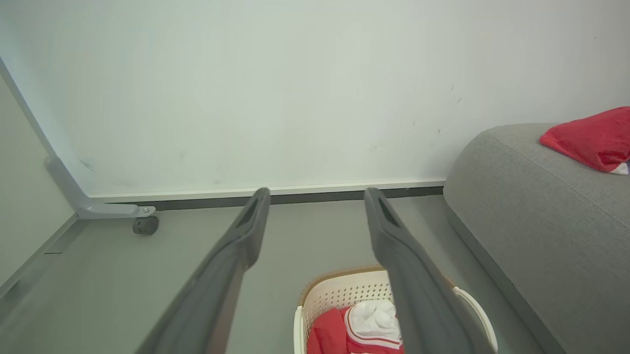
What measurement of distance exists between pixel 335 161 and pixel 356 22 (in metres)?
0.358

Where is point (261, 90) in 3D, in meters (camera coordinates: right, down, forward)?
(-0.137, -0.239, 0.587)

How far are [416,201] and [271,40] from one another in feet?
2.180

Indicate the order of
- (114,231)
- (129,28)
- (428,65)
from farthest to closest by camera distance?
(114,231), (428,65), (129,28)

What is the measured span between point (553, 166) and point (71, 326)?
3.391 ft

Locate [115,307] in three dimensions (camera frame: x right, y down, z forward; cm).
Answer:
(-45.1, 27.3, 50.8)

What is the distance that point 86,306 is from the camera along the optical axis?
1.658 feet

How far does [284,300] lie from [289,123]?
44.7 centimetres

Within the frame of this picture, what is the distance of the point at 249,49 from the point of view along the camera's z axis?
0.534 m

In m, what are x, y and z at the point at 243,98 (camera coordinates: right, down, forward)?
(-0.183, -0.221, 0.593)

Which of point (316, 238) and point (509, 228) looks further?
point (316, 238)

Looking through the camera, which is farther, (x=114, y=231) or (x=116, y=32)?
(x=114, y=231)

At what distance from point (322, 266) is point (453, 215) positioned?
1.271 ft

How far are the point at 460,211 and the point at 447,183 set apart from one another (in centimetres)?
9.2

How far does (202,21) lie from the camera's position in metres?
0.492

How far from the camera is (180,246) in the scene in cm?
65.5

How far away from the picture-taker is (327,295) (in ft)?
1.500

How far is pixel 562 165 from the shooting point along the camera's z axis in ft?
1.405

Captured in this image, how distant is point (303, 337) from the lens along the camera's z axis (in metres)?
0.354

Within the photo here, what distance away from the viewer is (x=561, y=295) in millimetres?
384

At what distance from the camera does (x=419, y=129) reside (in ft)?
2.305

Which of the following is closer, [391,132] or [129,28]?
[129,28]

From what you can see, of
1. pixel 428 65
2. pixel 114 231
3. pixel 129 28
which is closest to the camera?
pixel 129 28
